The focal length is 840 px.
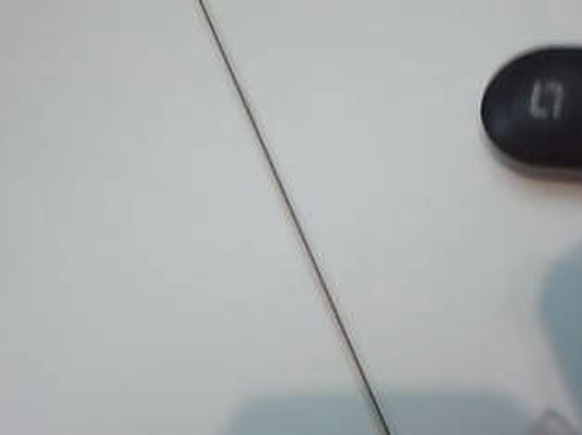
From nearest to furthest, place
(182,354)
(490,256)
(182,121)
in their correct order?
(490,256)
(182,354)
(182,121)

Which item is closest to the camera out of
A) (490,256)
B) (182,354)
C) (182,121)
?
(490,256)

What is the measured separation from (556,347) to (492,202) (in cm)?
4.1

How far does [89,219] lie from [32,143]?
0.041 metres

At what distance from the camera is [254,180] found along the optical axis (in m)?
0.250

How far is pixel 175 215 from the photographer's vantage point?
10.07 inches

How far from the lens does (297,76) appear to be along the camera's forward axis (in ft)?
0.845

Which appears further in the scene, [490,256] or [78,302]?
[78,302]

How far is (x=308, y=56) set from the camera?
0.259 metres

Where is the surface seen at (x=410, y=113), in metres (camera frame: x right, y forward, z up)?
(0.034, 0.239, 0.030)

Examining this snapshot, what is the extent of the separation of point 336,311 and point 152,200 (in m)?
0.071

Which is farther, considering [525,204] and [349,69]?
[349,69]

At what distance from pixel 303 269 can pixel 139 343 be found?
0.173 ft

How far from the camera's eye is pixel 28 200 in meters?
0.278

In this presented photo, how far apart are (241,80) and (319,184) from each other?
47 millimetres

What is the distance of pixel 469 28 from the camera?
0.242 meters

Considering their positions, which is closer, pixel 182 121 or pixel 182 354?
pixel 182 354

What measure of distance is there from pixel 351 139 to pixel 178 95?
63mm

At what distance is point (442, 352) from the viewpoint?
0.701 ft

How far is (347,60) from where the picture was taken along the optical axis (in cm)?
25.3

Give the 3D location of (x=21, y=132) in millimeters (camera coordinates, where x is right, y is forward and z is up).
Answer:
(-93, 290, 29)

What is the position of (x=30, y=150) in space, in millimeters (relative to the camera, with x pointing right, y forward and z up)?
(-88, 285, 23)

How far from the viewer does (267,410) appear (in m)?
0.225
